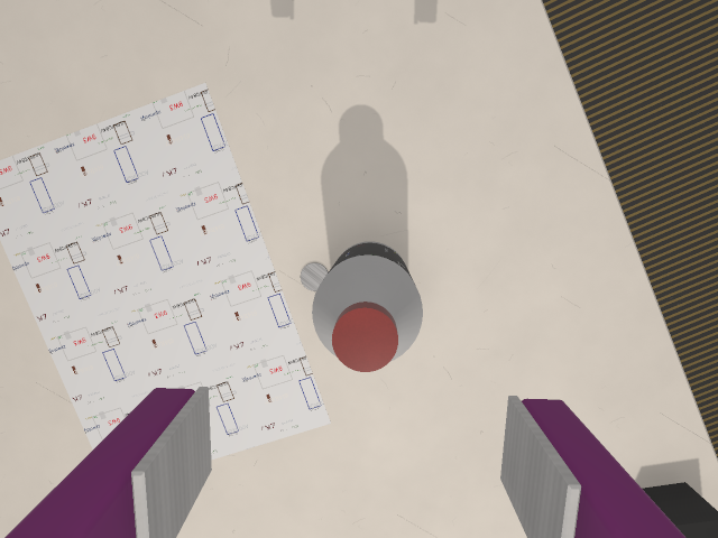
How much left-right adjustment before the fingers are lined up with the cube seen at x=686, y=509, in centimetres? 25.5cm to the right
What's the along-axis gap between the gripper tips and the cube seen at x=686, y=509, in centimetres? about 21.6cm
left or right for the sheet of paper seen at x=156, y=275 left
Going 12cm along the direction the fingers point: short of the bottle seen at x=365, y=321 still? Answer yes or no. no
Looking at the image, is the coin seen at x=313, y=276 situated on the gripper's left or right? left
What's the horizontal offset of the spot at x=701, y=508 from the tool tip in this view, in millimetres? 266mm to the right
